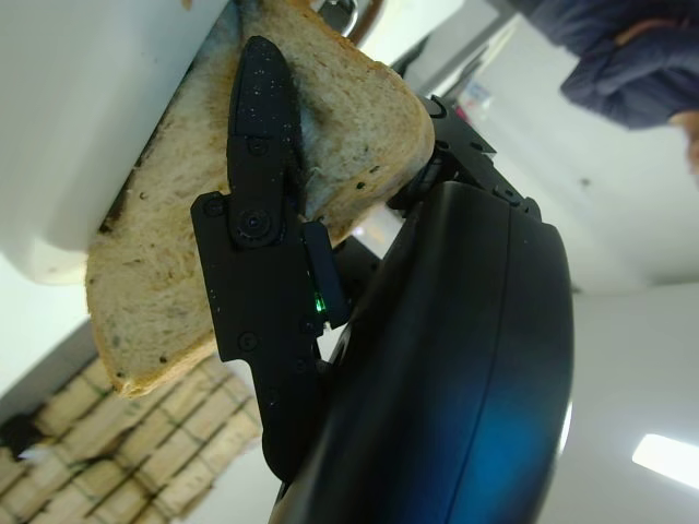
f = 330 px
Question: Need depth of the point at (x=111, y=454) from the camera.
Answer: About 254.5 cm.

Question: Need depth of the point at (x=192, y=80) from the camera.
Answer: About 10.2 cm.

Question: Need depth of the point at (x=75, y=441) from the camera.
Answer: About 253.8 cm.

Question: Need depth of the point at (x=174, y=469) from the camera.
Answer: About 256.4 cm.

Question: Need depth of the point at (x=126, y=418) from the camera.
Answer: About 266.6 cm.

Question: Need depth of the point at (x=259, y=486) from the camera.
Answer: About 276.9 cm.

